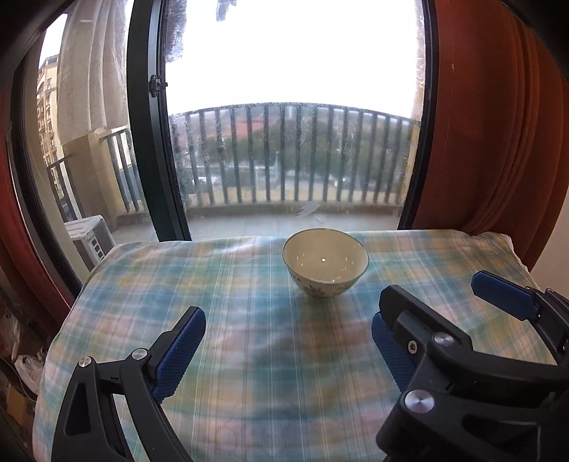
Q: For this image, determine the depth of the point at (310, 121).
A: approx. 47.1 centimetres
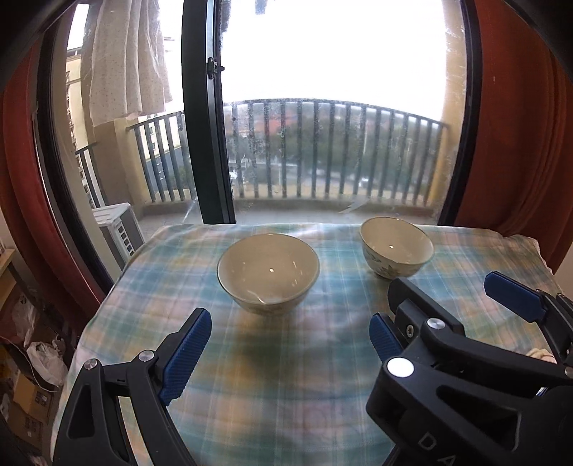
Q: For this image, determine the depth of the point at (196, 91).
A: approx. 38.0 centimetres
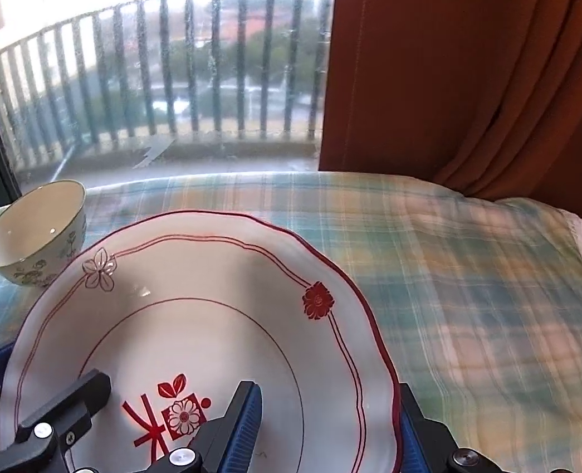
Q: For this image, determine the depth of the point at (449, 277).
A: approx. 30.7 centimetres
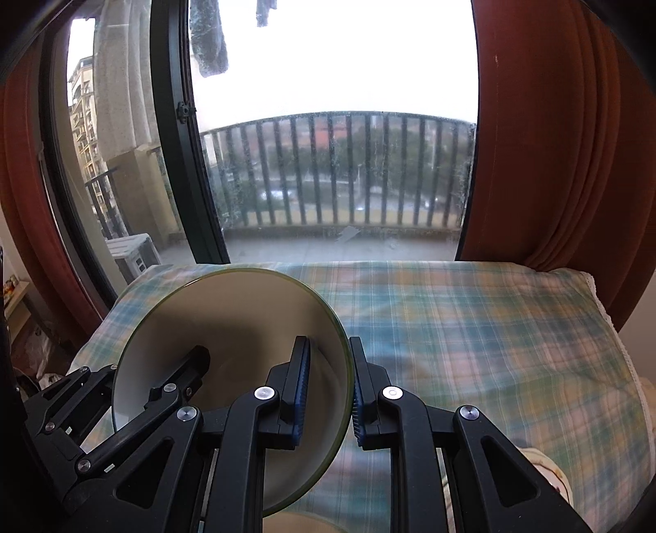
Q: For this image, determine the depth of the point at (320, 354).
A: approx. 11.0 centimetres
